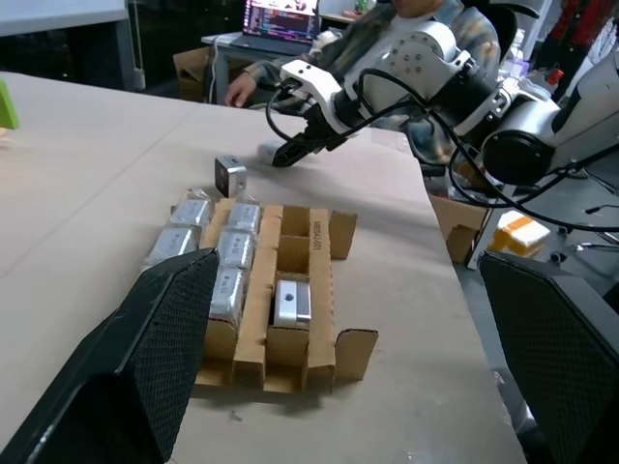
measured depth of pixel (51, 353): 26.0 cm
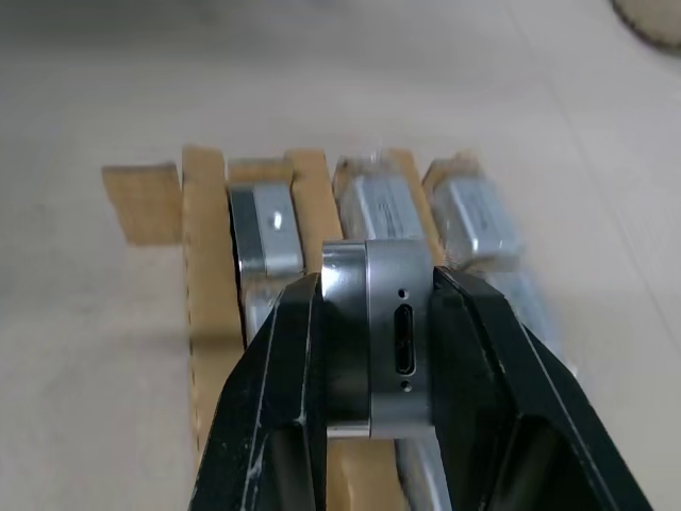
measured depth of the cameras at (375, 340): 8.3 cm
